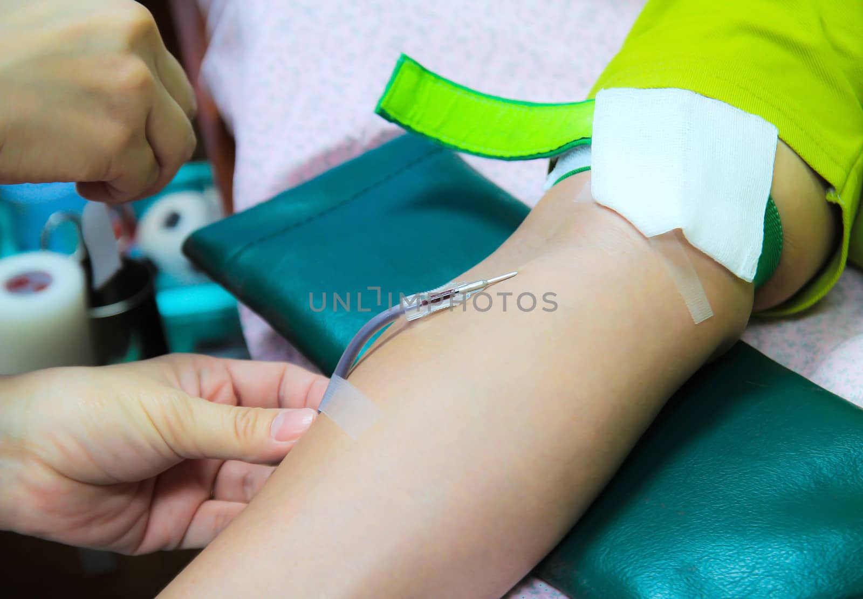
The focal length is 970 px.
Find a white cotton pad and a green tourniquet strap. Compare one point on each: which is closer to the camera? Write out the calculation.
White cotton pad: pixel (685, 170), depth ≈ 39.6 cm
Green tourniquet strap: pixel (513, 130), depth ≈ 48.0 cm
Comparison: 39.6 < 48.0
Closer: white cotton pad
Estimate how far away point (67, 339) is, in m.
0.555
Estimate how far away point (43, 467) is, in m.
0.419
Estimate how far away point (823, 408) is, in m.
0.405
